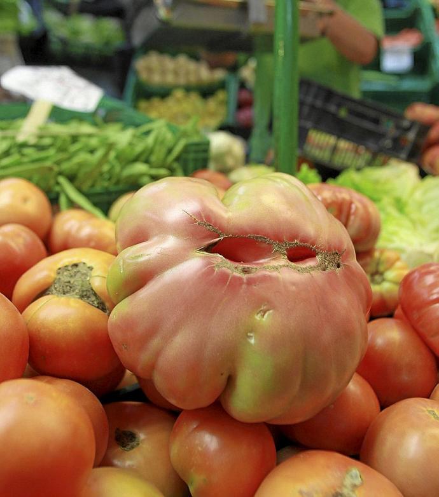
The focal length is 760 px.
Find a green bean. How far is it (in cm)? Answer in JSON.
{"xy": [79, 197], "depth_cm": 68.3}
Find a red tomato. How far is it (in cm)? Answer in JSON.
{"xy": [324, 478], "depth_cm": 37.9}
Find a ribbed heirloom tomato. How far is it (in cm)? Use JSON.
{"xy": [237, 297], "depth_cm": 38.2}
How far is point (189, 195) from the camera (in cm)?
41.0
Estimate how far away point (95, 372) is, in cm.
42.5
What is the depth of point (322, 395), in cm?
39.2
